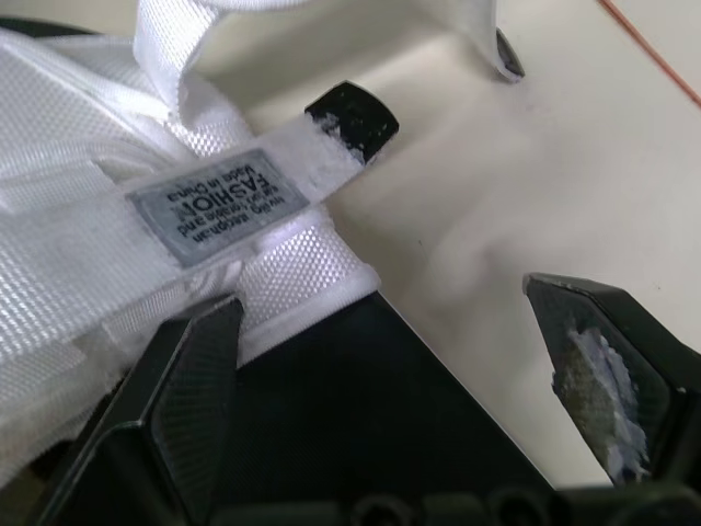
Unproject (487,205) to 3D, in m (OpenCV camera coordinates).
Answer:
(0.046, -0.020, 0.143)

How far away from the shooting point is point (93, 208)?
77 mm

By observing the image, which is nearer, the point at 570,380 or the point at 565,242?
the point at 570,380

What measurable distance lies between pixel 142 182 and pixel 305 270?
3.9 centimetres

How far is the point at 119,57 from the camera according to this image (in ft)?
0.34

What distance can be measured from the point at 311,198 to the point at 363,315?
0.03 m

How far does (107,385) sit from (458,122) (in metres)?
0.13

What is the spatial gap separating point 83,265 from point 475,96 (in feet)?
0.45

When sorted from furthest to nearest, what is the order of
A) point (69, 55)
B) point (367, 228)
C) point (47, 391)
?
point (367, 228) > point (69, 55) > point (47, 391)

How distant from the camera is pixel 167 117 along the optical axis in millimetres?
99

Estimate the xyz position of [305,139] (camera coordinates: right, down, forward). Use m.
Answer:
(-0.012, -0.033, 0.114)

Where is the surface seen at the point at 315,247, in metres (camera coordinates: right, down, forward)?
(-0.008, -0.004, 0.102)

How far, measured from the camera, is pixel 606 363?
7.1 cm

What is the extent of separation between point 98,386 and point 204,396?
0.068 ft

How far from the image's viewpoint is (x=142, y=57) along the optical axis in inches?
3.82

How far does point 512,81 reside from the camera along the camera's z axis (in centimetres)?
15.9

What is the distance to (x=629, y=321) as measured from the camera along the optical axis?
2.71 inches

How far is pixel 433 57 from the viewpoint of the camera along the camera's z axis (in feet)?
0.51

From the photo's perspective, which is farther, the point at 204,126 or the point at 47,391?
the point at 204,126

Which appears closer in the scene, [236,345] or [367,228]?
[236,345]

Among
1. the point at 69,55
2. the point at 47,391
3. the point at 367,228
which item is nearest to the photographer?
the point at 47,391

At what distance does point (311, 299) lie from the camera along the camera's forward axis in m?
0.10
